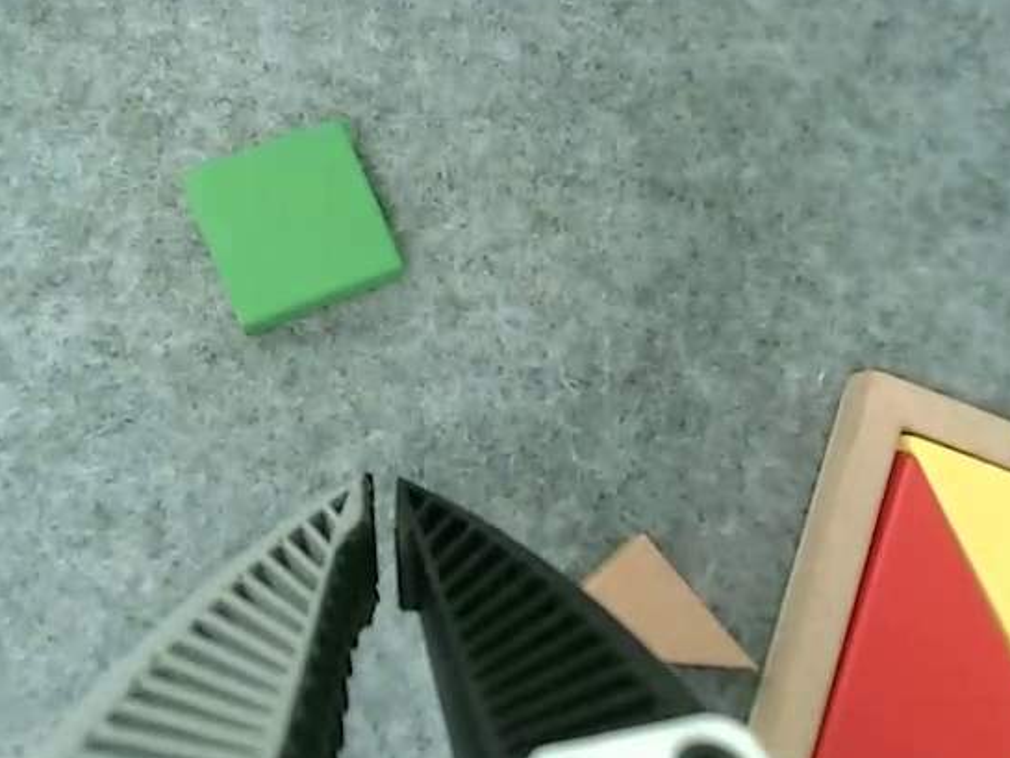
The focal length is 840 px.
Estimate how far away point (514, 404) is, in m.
0.18
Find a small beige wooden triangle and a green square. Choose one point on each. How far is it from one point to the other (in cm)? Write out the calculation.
Small beige wooden triangle: at (636, 584), depth ≈ 16.6 cm
Green square: at (286, 210), depth ≈ 17.3 cm
Offset in the image plane ≈ 10.3 cm
Depth offset = 17.3 − 16.6 = 0.7 cm
Straight-line distance = √(offset in the image plane² + depth offset²) = √(10.3² + 0.7²) = 10.3 cm
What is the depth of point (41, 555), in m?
0.17
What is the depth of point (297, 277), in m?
0.17
